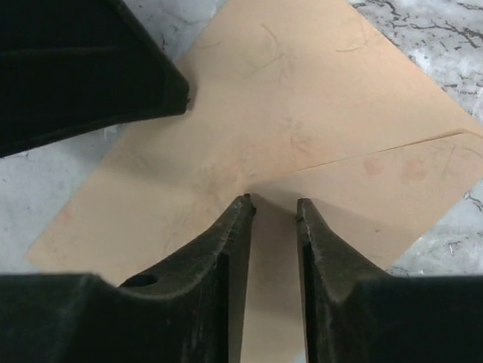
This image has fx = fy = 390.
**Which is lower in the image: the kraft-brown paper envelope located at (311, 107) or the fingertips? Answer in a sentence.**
The fingertips are lower in the image.

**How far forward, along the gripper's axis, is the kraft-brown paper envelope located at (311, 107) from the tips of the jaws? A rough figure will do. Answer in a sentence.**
The gripper's remaining advance to be level with the kraft-brown paper envelope located at (311, 107) is 3 cm.

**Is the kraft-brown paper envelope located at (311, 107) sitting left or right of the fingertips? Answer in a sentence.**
To grasp the kraft-brown paper envelope located at (311, 107), the jaws have to slide right.

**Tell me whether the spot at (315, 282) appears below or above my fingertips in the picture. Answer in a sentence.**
The spot at (315, 282) appears below the fingertips in the picture.

